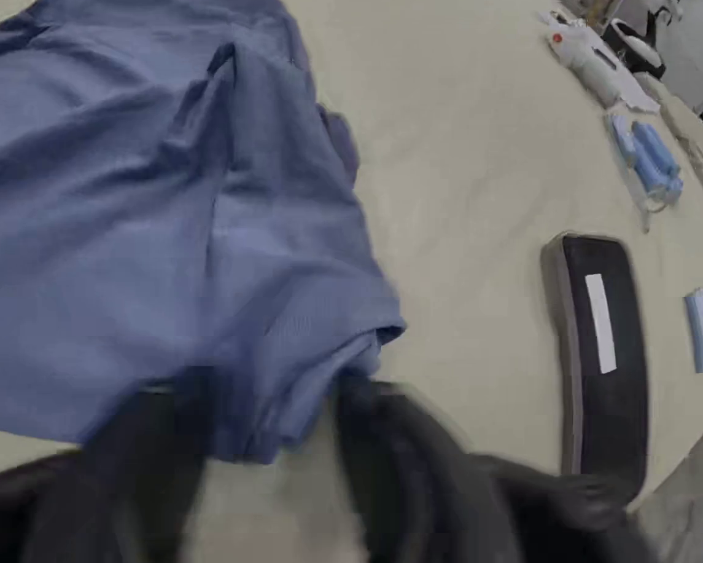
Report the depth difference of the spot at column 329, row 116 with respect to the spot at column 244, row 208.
about 5.4 cm
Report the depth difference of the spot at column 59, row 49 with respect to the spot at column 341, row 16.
about -9.4 cm
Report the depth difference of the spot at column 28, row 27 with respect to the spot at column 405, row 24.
about -11.8 cm
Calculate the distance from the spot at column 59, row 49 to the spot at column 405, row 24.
about 27.5 cm
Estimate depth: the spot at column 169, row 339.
about 10.0 cm
